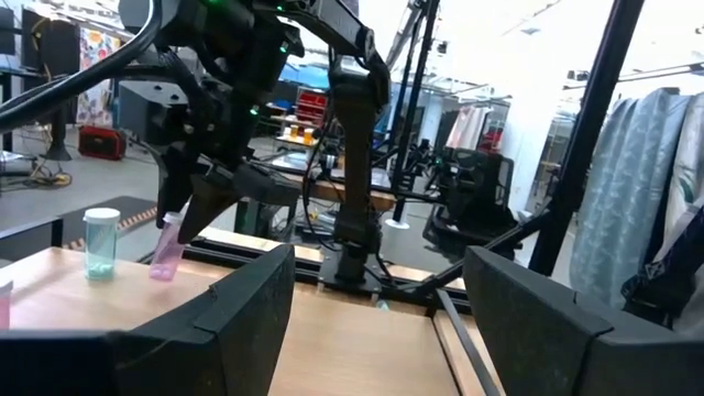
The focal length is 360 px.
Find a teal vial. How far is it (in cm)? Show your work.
Pixel: (99, 242)
Edge pixels: (101, 207), (101, 281)
Span in pixels = 281 − 207 = 74 px
Actual span ≈ 6.9 cm
Distance from the camera = focal length × actual span / span in pixels = 360 × 6.9 / 74 = 33.6 cm
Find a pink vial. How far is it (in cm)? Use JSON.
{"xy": [166, 255], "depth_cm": 35.0}
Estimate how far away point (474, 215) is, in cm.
229.5
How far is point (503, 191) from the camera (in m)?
2.386
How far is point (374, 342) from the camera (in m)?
0.317
